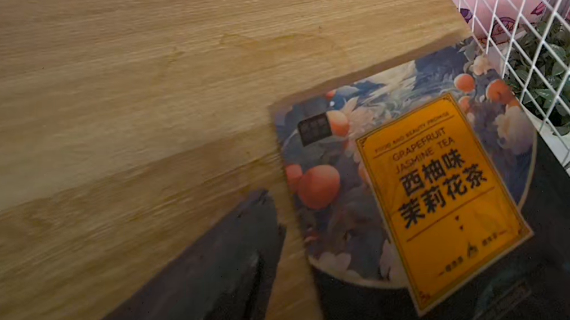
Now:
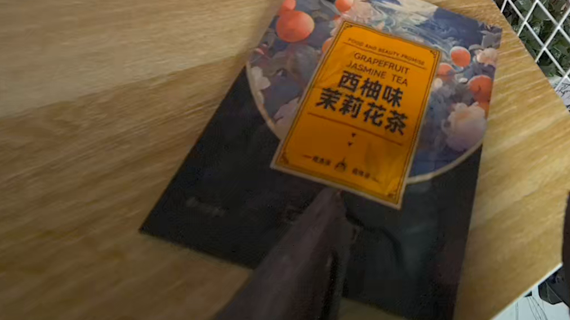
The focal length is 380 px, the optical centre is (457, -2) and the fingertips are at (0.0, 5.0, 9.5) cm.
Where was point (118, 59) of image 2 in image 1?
[101, 150]
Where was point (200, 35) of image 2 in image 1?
[184, 120]
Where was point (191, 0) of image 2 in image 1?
[180, 83]
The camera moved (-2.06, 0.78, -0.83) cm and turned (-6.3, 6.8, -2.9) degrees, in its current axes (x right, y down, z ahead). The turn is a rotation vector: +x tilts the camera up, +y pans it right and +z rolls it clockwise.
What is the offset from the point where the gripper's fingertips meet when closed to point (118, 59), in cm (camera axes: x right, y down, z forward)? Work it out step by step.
In image 1: (101, 150)
Lens distortion: small
With the camera's turn undone = (101, 150) rotated by (6.3, -6.8, 2.9) degrees = (14, 99)
Parallax in x = 14 - 118 = -104 px
Pixels from centre = 14 - 457 = -443 px
Depth = (focal length * move right - pixels from centre * move ahead) / parallax = (380 * (-2.06) - (-443) * (-0.83)) / (-104) = (-782.8 - 367.69) / (-104) = -1150.49 / (-104) = 11.1 cm
Right of the camera = (x - centre x) * depth / focal length = (118 - 457) * 11.1 / 380 = -9.9 cm
Down from the camera = (y - centre y) * depth / focal length = (59 - (-2)) * 11.1 / 380 = 1.8 cm
From the fingertips = (right, down, depth) - fingertips = (-9.9, 1.8, 11.1) - (0.0, 5.0, 9.5) = (-9.9, -3.2, 1.6) cm
Between the fingers? no
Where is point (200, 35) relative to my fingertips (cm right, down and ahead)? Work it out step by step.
In image 1: (184, 120)
Lens distortion: small
With the camera's turn undone = (184, 120) rotated by (6.3, -6.8, 2.9) degrees = (113, 69)
Parallax in x = 113 - 200 = -87 px
Pixels from centre = 113 - 457 = -344 px
Depth = (focal length * move right - pixels from centre * move ahead) / parallax = (380 * (-2.06) - (-344) * (-0.83)) / (-87) = (-782.8 - 285.52) / (-87) = -1068.32 / (-87) = 12.3 cm
Right of the camera = (x - centre x) * depth / focal length = (200 - 457) * 12.3 / 380 = -8.3 cm
Down from the camera = (y - centre y) * depth / focal length = (35 - (-2)) * 12.3 / 380 = 1.2 cm
From the fingertips = (right, down, depth) - fingertips = (-8.3, 1.2, 12.3) - (0.0, 5.0, 9.5) = (-8.3, -3.8, 2.8) cm
Between the fingers? no
